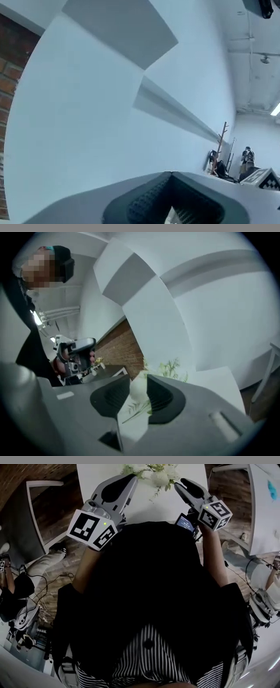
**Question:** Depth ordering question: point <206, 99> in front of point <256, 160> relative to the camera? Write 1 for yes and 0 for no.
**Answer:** 1

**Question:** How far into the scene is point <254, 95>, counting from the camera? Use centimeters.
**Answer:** It's about 253 centimeters away.

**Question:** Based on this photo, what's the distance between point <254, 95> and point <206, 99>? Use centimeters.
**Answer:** Close to 293 centimeters.

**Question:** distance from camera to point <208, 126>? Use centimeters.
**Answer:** It's 151 centimeters away.

